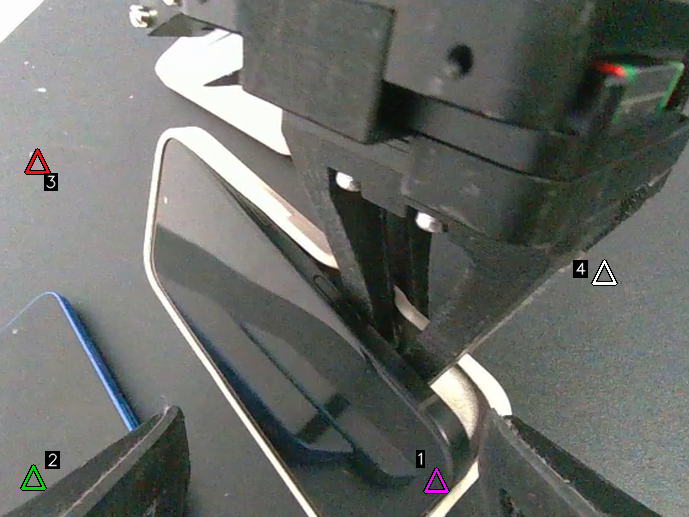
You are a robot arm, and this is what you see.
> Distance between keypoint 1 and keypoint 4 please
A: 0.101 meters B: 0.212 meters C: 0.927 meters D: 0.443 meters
A
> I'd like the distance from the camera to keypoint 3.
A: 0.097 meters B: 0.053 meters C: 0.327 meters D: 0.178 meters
C
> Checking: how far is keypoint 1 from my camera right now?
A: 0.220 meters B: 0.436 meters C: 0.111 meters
C
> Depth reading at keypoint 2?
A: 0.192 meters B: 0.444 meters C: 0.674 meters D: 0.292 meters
A
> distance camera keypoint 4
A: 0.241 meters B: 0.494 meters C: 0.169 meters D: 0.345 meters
C
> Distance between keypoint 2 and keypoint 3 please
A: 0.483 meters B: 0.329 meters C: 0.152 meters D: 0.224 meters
D
